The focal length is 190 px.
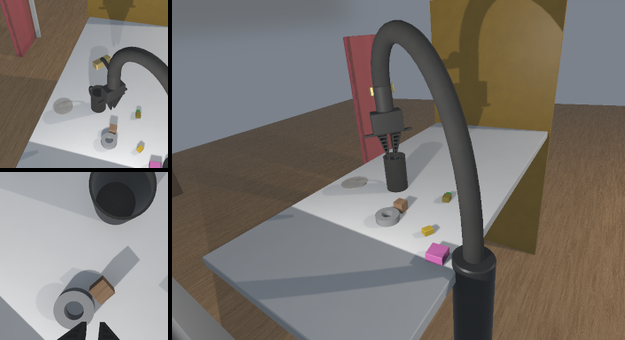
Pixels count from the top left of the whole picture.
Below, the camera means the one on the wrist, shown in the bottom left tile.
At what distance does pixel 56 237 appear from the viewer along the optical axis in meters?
0.316

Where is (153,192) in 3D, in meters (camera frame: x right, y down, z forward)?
(0.072, -0.065, 0.186)

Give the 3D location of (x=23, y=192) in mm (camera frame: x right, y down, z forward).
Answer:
(-94, -100, 313)

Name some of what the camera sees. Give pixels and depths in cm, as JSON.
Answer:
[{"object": "cube", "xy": [101, 290], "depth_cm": 28.9}, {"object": "mug", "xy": [121, 184], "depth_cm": 29.1}]

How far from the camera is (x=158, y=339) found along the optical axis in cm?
31.9

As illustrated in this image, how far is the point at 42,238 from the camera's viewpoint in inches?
12.53

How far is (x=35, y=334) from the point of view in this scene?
33.9cm

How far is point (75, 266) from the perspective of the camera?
318 mm

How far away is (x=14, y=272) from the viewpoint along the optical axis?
330mm

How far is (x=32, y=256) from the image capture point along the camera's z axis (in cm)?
32.3

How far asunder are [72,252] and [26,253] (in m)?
0.077

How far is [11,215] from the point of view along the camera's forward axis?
0.319 m
